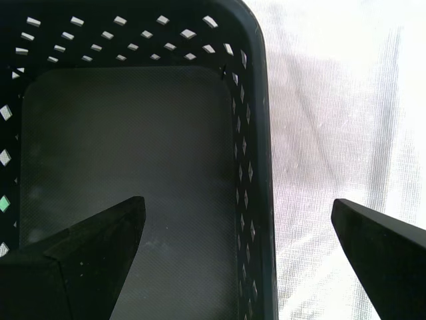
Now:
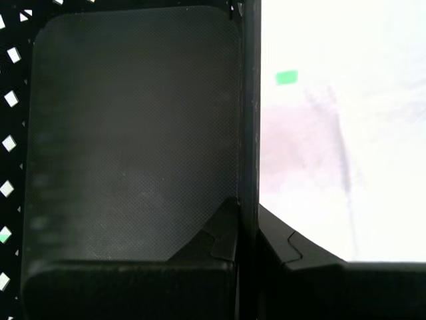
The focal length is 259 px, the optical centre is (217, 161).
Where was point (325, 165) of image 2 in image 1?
[347, 127]
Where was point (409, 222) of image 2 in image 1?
out of view
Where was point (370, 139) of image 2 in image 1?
out of view
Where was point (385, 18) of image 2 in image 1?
out of view
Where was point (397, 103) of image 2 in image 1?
out of view
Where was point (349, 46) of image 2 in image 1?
out of view
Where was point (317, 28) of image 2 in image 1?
out of view
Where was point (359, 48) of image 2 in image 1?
out of view
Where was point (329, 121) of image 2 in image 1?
[377, 40]
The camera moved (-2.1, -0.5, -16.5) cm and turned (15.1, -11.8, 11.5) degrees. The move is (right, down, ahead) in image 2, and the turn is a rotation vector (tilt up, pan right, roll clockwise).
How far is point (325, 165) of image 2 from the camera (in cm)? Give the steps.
In image 1: (347, 127)
Lens distortion: small
Without the rotation = (347, 127) rotated by (-15.1, 11.8, -11.5) degrees = (416, 161)
Shift in x = 416 - 325 = 91 px
Pixels from centre = 416 - 217 = 199 px
Depth = (focal length × move right - pixels from centre × move ahead) / shift = (259 × (-2.1) - 199 × (-16.5)) / 91 = (-543.9 - (-3283.5)) / 91 = 2739.6 / 91 = 30.1 cm
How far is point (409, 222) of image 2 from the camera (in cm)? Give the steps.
In image 1: out of view, so can't triangulate
Estimated depth ≈ 26.5 cm
